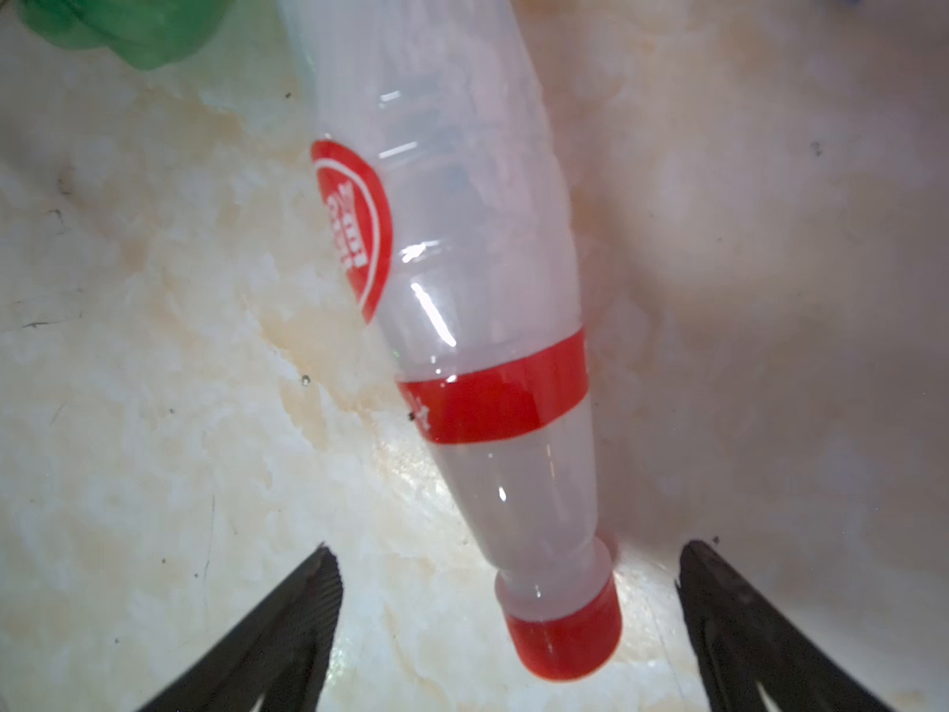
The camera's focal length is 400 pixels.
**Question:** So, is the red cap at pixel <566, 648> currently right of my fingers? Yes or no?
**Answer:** Yes

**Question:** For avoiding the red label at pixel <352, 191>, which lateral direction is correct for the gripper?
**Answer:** Right

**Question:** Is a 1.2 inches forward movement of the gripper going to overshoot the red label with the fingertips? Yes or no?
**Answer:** Yes

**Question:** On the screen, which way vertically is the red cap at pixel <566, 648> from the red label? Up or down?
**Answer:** Down

